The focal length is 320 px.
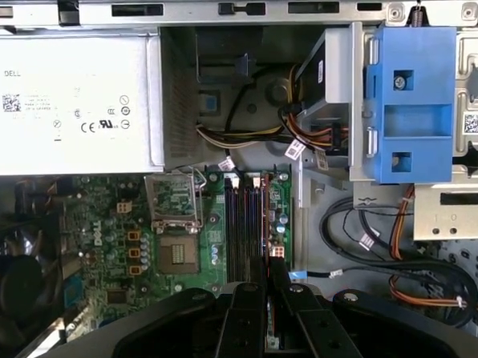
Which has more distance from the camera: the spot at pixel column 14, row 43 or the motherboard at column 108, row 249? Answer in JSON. {"result": "motherboard at column 108, row 249"}
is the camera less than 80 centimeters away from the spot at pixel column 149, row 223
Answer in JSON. {"result": true}
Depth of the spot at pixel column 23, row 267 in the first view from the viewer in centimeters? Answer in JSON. {"result_cm": 23.8}
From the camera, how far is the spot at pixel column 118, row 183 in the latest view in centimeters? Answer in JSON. {"result_cm": 32.6}
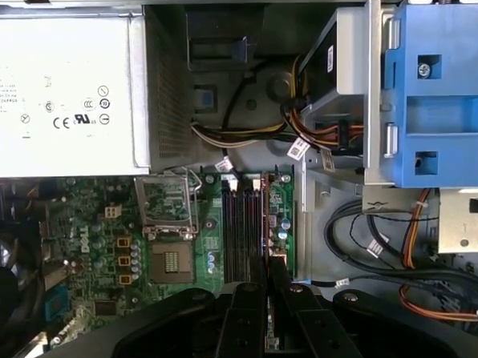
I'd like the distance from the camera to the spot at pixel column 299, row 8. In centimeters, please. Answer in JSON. {"result_cm": 15.4}
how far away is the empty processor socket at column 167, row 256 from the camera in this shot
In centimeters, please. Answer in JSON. {"result_cm": 30.6}
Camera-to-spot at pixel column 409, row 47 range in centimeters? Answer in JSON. {"result_cm": 13.8}
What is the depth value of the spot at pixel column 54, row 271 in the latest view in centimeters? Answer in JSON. {"result_cm": 30.3}
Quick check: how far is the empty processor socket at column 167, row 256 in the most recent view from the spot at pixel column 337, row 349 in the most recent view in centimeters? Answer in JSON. {"result_cm": 25.1}
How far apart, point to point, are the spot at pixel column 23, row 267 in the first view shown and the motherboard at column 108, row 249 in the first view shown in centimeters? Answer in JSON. {"result_cm": 9.8}
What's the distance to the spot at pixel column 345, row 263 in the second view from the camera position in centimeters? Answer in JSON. {"result_cm": 31.7}
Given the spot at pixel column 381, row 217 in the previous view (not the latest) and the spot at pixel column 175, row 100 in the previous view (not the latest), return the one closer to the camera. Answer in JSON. {"result": "spot at pixel column 175, row 100 in the previous view (not the latest)"}
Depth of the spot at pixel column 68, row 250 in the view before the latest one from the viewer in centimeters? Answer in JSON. {"result_cm": 33.2}
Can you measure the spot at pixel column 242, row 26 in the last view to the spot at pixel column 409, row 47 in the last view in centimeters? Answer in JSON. {"result_cm": 7.6}
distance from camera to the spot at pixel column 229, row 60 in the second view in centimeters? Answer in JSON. {"result_cm": 15.6}
